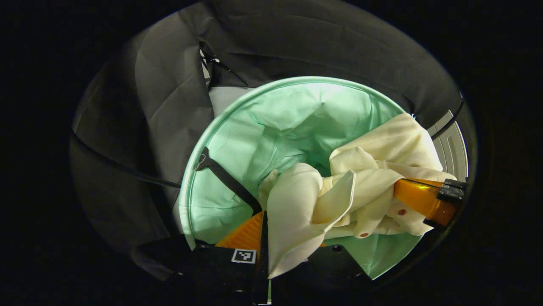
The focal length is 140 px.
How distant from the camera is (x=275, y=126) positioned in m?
0.199

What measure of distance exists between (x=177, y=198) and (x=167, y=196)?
0.052 metres

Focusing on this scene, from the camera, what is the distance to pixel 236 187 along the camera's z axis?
14.5 cm

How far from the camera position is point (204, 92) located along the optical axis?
54.7cm

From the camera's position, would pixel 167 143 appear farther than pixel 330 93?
Yes

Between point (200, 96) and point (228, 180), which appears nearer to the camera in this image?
point (228, 180)

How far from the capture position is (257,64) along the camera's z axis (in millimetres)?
620

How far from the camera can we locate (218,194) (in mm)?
131

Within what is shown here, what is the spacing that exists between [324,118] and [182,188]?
22.8 centimetres

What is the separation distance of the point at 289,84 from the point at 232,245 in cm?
21.1

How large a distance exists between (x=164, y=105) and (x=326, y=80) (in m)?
0.594

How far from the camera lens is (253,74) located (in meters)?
0.696

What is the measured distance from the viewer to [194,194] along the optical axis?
111 millimetres

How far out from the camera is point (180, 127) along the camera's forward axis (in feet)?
1.629

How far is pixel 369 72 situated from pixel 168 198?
1.279 metres

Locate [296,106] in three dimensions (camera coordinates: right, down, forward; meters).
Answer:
(0.036, -0.081, 0.184)

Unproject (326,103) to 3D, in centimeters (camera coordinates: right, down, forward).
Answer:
(8.4, -8.9, 18.2)

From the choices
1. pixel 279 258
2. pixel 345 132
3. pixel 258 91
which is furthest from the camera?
pixel 345 132

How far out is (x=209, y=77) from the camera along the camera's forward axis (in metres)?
0.703

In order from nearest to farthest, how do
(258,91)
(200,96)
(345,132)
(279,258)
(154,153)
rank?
(279,258)
(258,91)
(345,132)
(154,153)
(200,96)

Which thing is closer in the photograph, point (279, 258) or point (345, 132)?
point (279, 258)

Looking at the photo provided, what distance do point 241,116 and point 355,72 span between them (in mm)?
820

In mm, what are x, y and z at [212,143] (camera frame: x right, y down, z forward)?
(-62, -14, 134)
